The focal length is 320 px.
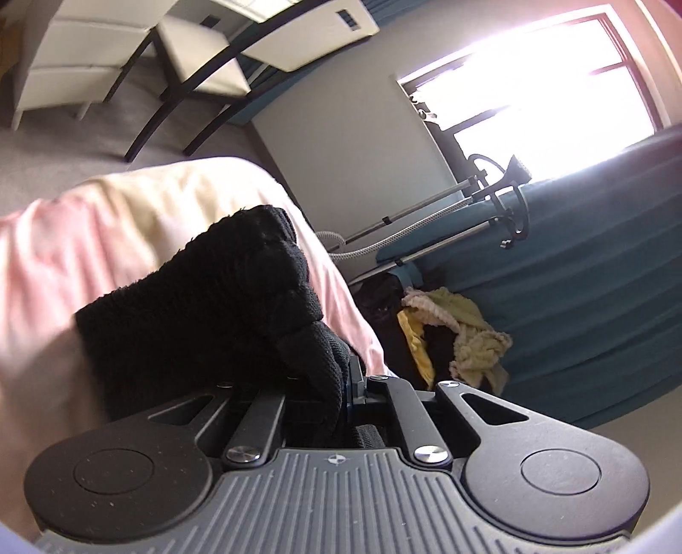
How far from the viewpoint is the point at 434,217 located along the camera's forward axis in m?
1.184

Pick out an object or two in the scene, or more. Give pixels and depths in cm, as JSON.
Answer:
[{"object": "pink bed sheet", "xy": [64, 238], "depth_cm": 17.6}]

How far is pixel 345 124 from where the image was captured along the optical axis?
1.423 m

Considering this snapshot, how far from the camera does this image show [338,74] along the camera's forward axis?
4.378ft

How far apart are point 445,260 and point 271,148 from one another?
1.085 metres

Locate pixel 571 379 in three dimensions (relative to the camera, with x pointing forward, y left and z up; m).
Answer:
(1.429, -1.387, -0.564)

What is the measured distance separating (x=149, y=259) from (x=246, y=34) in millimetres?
716

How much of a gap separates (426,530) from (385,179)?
60.25 inches

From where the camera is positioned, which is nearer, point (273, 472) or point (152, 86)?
point (273, 472)

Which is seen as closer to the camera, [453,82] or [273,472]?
[273,472]

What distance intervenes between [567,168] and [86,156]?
1.832 m

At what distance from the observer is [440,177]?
4.461 feet

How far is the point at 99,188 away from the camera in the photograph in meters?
0.225

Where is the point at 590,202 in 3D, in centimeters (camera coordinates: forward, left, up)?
(106.8, -116.1, 36.8)

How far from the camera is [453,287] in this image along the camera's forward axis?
4.572 ft

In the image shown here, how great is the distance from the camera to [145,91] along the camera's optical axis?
3.345 ft

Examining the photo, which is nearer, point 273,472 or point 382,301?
point 273,472

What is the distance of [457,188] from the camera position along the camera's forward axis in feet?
3.630
